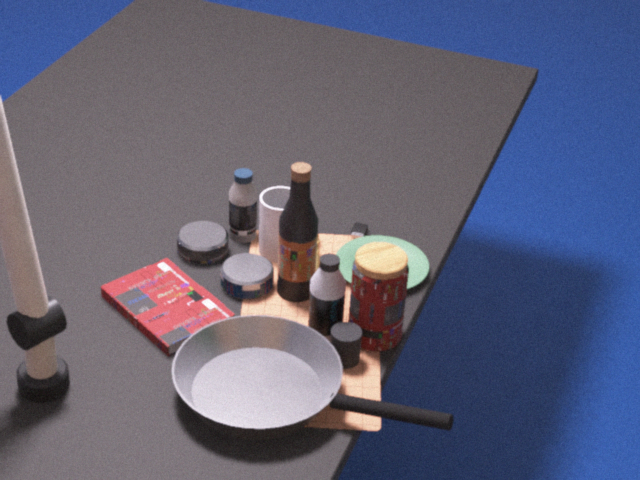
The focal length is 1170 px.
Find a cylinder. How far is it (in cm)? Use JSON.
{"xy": [347, 343], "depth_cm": 169.6}
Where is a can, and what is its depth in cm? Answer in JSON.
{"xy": [202, 242], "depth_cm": 190.9}
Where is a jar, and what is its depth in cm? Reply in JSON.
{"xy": [379, 294], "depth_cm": 169.0}
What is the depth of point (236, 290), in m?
1.835
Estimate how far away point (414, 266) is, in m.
1.925
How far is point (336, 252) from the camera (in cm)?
193.9
